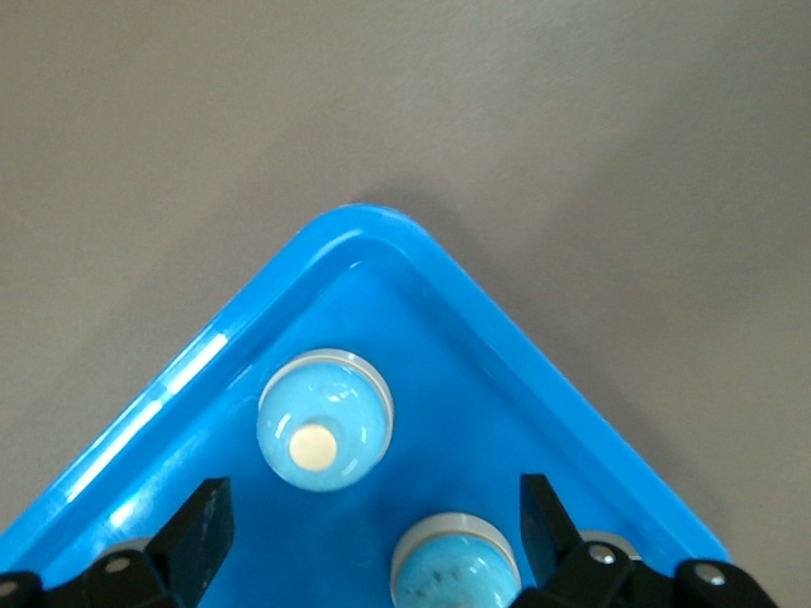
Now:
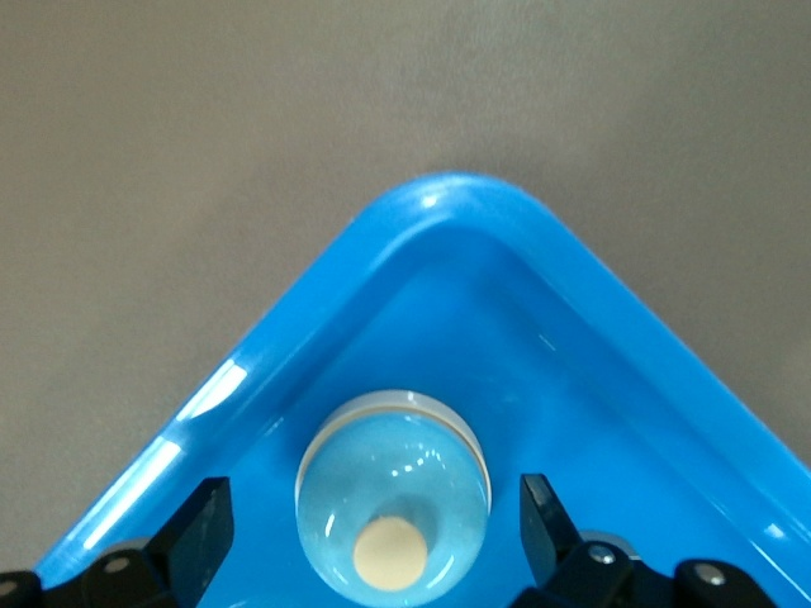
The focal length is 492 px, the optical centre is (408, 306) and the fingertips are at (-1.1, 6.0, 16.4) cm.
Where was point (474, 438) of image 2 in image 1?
[387, 387]
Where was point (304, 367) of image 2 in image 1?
[267, 329]
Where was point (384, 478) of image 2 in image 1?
[317, 403]
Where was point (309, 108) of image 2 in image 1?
[278, 149]
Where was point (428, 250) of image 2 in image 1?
[354, 253]
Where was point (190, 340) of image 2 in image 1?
[190, 307]
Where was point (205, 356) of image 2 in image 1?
[200, 319]
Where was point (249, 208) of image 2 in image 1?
[234, 217]
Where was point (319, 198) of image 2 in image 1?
[283, 213]
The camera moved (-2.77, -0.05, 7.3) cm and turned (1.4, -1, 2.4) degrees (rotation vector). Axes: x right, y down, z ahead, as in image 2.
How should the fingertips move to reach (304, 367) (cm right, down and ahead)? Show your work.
Same point in image 1: (267, 329)
Lens distortion: small
Without the rotation = (267, 329) rotated by (-1.4, 1, -2.4) degrees = (277, 347)
Shift in x = 277 - 304 = -27 px
Pixels from centre = 277 - 408 = -131 px
Depth = (focal length * move right - pixels from centre * move ahead) / shift = (492 * (-2.77) - (-131) * 7.3) / (-27) = (-1362.84 - (-956.3)) / (-27) = -406.54 / (-27) = 15.1 cm
Right of the camera = (x - centre x) * depth / focal length = (304 - 408) * 15.1 / 492 = -3.2 cm
Down from the camera = (y - centre y) * depth / focal length = (367 - 306) * 15.1 / 492 = 1.9 cm
Offset = (right, down, depth) - fingertips = (-3.2, 1.9, 15.1) - (-1.1, 6.0, 16.4) = (-2.1, -4.1, -1.3) cm
Between the fingers? no
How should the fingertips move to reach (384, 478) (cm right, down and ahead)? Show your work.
Same point in image 1: (317, 403)
Lens distortion: small
Without the rotation = (317, 403) rotated by (-1.4, 1, -2.4) degrees = (330, 419)
Shift in y = 419 - 478 = -59 px
Pixels from centre = 419 - 306 = 113 px
Depth = (focal length * move down - pixels from centre * move ahead) / shift = (492 * (-0.05) - 113 * 7.3) / (-59) = (-24.6 - 824.9) / (-59) = -849.5 / (-59) = 14.4 cm
Right of the camera = (x - centre x) * depth / focal length = (384 - 408) * 14.4 / 492 = -0.7 cm
Down from the camera = (y - centre y) * depth / focal length = (478 - 306) * 14.4 / 492 = 5.0 cm
Offset = (right, down, depth) - fingertips = (-0.7, 5.0, 14.4) - (-1.1, 6.0, 16.4) = (0.4, -1.0, -2.0) cm
Between the fingers? maybe
